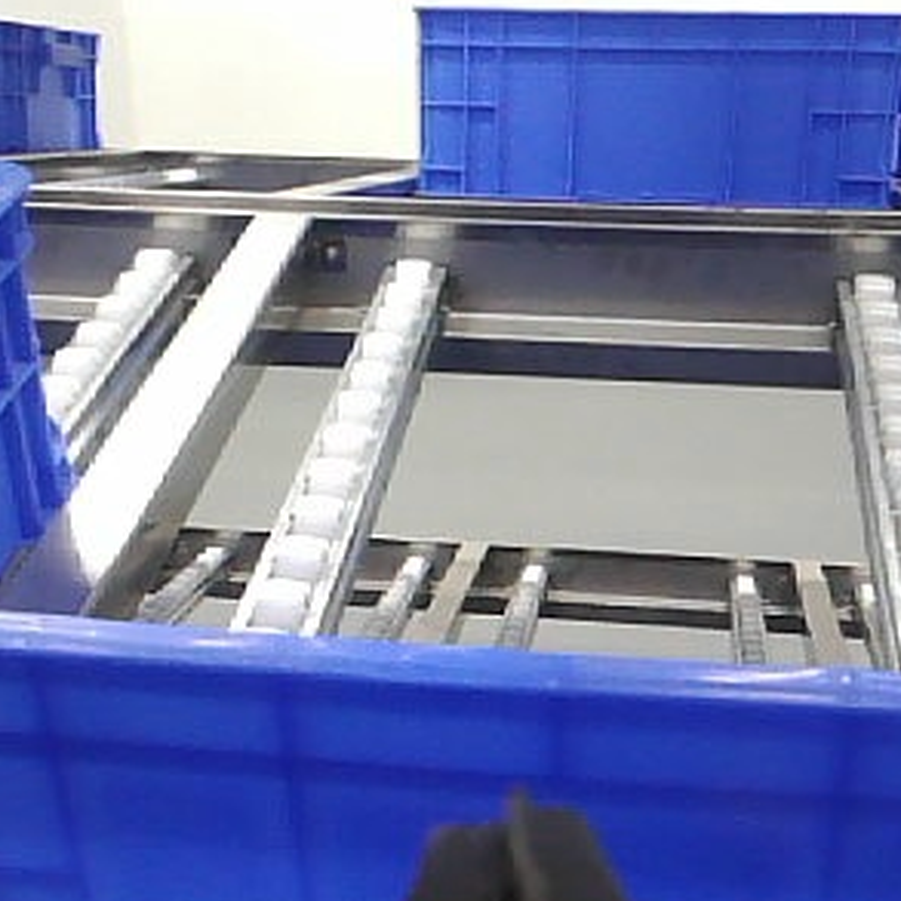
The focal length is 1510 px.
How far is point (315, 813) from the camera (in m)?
0.398
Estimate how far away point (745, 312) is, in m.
1.027
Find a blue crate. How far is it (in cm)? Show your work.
Pixel: (545, 106)
Endpoints: (421, 104), (894, 111)
Apparent size = √((894 - 421)² + (111 - 104)²) = 473 px
True size ≈ 42.2 cm
Depth = focal length × true size / apparent size = 1510 × 42.2 / 473 = 134.7 cm
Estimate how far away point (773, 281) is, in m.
1.016
